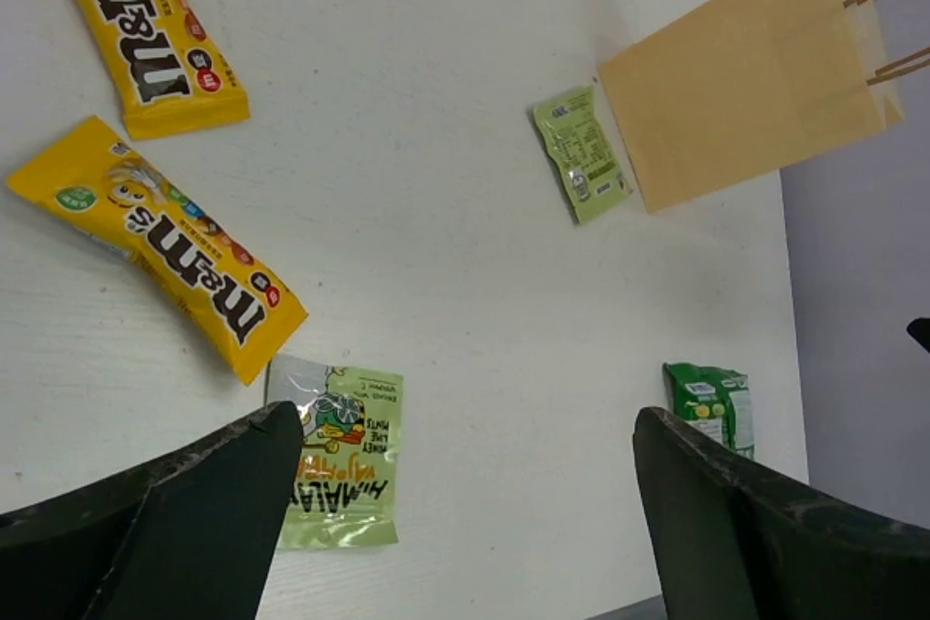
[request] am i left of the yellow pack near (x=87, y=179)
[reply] No
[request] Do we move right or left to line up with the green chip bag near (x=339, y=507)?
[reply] Left, that's it.
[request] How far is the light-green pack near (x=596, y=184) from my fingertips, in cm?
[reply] Close to 44.5 centimeters.
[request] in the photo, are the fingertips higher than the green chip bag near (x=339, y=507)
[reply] Yes.
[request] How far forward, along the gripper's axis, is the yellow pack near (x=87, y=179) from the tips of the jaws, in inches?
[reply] Roughly 6.2 inches.
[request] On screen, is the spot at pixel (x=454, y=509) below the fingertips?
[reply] Yes.
